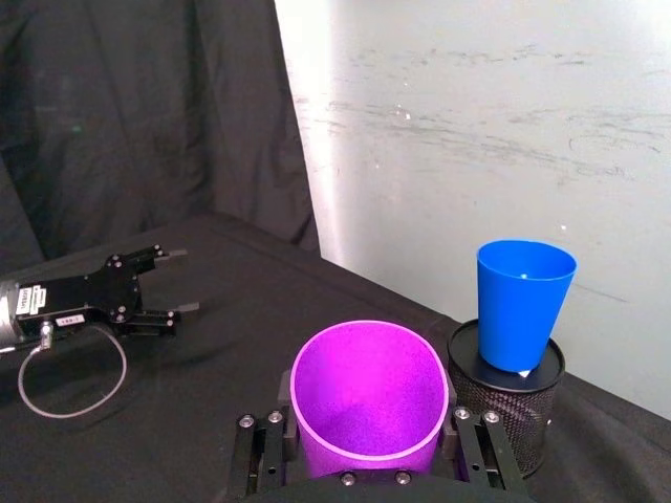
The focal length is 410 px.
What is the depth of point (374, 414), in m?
0.172
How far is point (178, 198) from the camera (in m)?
0.860
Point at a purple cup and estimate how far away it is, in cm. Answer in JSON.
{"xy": [369, 381], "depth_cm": 16.8}
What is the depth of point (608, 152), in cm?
55.4
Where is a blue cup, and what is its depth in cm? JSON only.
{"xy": [525, 306], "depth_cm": 26.4}
